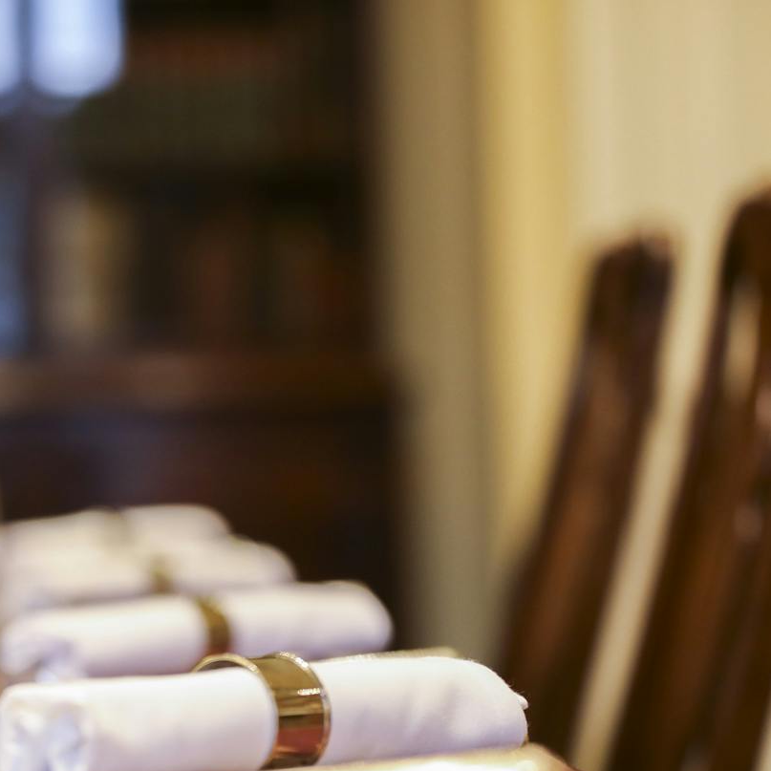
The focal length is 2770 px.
> Estimate the camera's range to the gold napkin ring at [289, 703]. (Unit: m)
0.932 m.
> Please identify which of the spot at pixel [138, 639] and the white rolled napkin at [239, 723] is nearest the camera.
The white rolled napkin at [239, 723].
> Say which is more distant from the camera: the spot at pixel [279, 610] or the spot at pixel [75, 726].
The spot at pixel [279, 610].
> how far away is the spot at pixel [198, 768] from the camera in this shot
(Unit: m)
0.916 m.
> Estimate the true distance between the gold napkin ring at [289, 703] and the spot at pixel [138, 639]. (Unit: m)
0.282 m.
> Kindly provide the distance between the white rolled napkin at [239, 723] and the spot at pixel [279, 610]. (Unit: m)
0.339 m.
